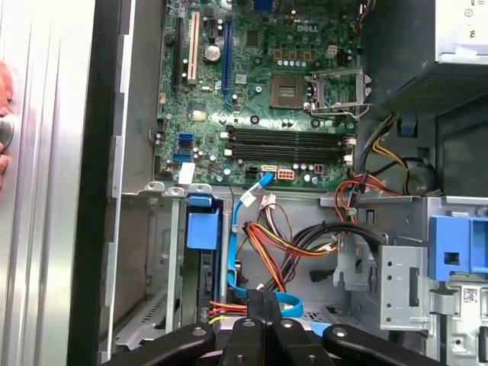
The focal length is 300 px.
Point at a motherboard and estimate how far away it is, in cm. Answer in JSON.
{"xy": [261, 83], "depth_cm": 37.3}
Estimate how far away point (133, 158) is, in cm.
30.5
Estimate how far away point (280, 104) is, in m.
0.369
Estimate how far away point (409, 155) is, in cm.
37.9
